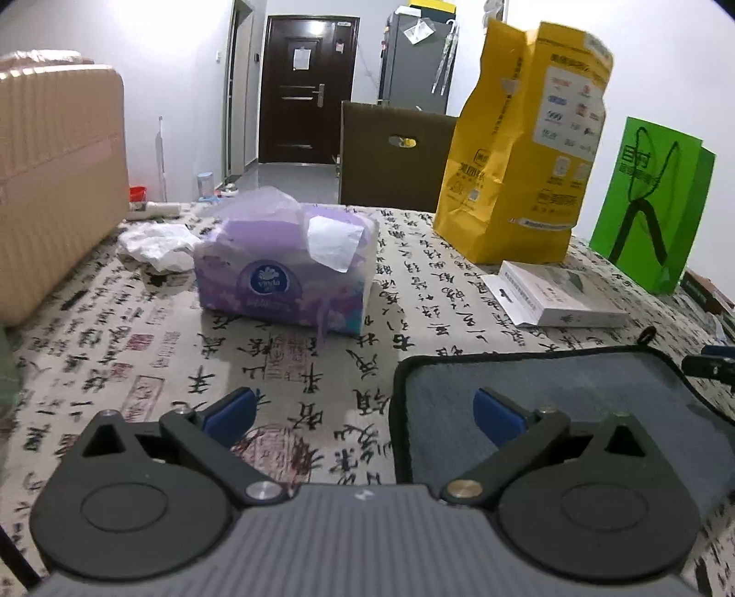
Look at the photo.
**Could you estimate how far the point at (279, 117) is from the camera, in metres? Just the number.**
3.880

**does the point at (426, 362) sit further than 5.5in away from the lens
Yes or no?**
Yes

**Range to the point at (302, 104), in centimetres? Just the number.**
380.3

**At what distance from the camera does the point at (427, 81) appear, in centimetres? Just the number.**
242.5

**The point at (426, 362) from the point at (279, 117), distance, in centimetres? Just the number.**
456.4

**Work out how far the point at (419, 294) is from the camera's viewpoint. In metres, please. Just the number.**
0.327

